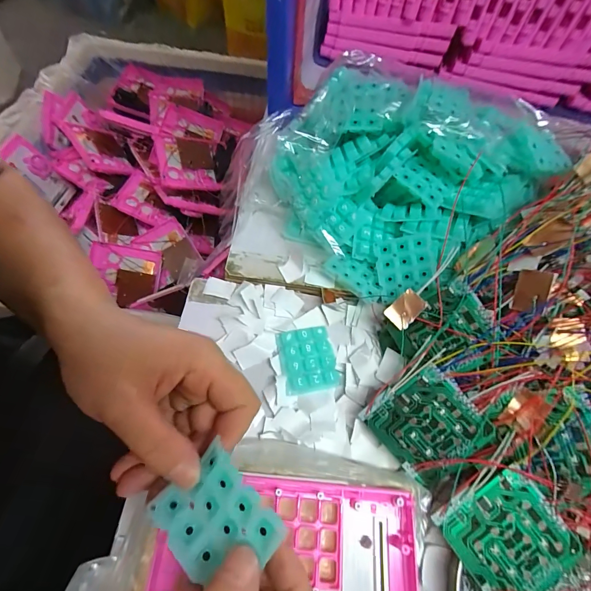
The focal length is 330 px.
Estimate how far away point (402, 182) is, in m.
0.277
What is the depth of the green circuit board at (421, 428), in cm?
25.5
